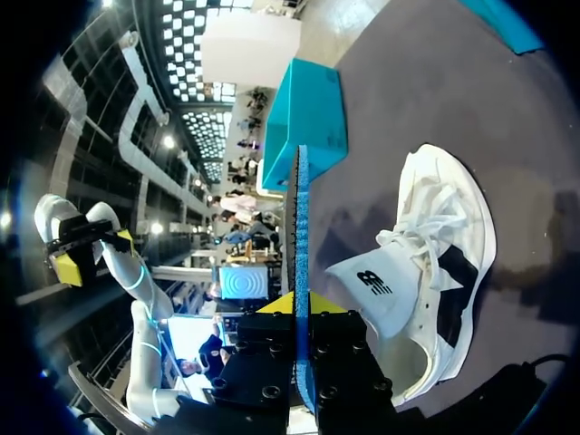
Of point (196,169) and point (156,132), which is a longer way from the camera? Tell me briefly.
Answer:
Farther: point (196,169)
Estimate the camera's range to point (257,234). Tell me briefly.
Answer:
3.91 meters, roughly.
Length of the straight line joining point (428,149) and point (156,132)? Tell me briefly.
Answer:
Somewhere around 7.60 meters.
Could you figure out which of point (301,111) and point (428,149) is farther away? Tell me briefly.
Answer:
Point (301,111) is the farther one.
How far does point (276,257) lie from the point of view of this shot? Tell me briefly.
Answer:
Close to 4.26 meters.
Please tell me the depth of point (292,157) as seen from the camera. Tell me briefly.
Answer:
It's about 0.41 meters away.
